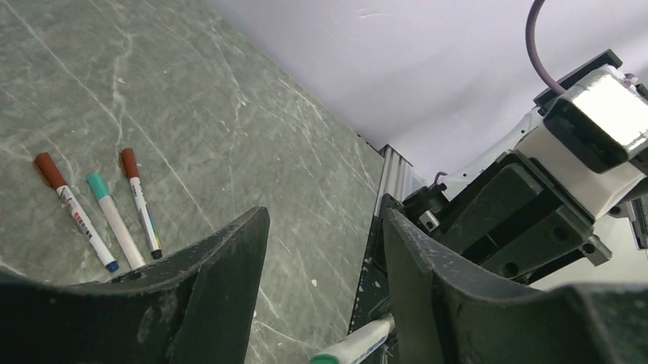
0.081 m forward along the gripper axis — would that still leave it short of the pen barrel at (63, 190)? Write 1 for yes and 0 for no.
1
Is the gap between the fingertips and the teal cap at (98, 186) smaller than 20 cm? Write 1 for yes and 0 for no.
0
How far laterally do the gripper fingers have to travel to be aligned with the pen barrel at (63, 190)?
left by 269 mm
